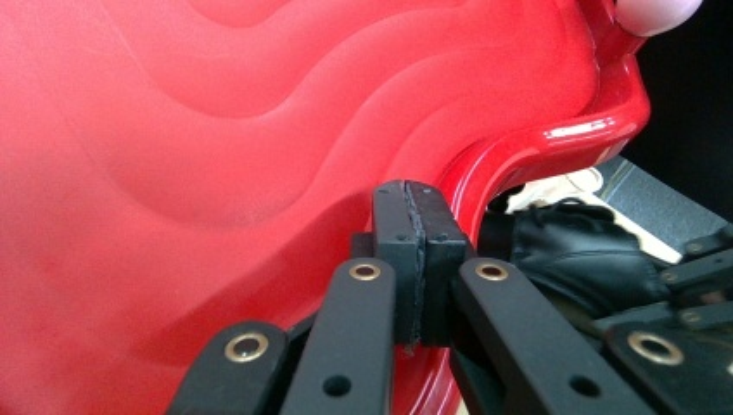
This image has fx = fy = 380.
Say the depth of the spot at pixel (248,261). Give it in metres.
Depth: 0.115 m.
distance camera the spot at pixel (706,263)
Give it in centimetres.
The camera is 20.9 cm from the spot at pixel (706,263).
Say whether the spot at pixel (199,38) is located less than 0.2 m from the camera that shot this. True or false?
True.
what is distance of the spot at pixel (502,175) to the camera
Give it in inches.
5.4 in or so.
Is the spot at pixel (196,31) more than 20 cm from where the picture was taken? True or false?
False.
